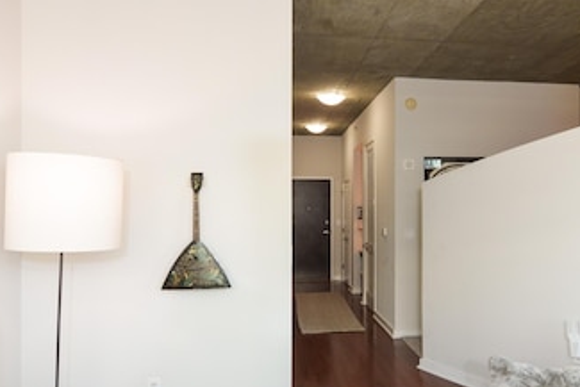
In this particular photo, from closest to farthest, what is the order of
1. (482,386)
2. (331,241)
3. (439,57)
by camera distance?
1. (482,386)
2. (439,57)
3. (331,241)

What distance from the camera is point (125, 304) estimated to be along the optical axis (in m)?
2.73

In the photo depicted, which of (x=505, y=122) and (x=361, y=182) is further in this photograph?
(x=361, y=182)

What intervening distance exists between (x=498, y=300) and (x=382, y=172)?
2.65 meters

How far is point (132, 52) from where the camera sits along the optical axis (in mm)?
2771

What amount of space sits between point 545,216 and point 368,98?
3676 millimetres

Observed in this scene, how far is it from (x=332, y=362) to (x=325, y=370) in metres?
0.21

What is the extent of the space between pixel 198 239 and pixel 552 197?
215 cm

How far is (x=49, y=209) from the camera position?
6.98 ft

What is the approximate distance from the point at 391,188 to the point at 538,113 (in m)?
1.85

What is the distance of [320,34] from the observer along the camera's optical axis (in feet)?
13.3

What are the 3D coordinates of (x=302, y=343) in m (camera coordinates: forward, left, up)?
(4.99, -0.16, -1.56)

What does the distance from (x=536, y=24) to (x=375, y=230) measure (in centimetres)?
320

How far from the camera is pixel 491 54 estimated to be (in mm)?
4316

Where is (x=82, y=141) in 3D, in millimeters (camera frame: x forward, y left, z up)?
(2750, 1042, 257)

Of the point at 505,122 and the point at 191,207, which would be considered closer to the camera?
the point at 191,207

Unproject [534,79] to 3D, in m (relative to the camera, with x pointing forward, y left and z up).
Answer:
(5.09, -2.70, 1.25)

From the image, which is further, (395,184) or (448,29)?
(395,184)

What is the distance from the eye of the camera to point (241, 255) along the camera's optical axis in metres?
2.77

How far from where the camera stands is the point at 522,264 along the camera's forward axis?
10.2 ft

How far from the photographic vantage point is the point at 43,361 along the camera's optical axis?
269 centimetres

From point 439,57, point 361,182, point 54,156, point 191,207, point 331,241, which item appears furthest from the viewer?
point 331,241

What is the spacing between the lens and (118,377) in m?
2.70
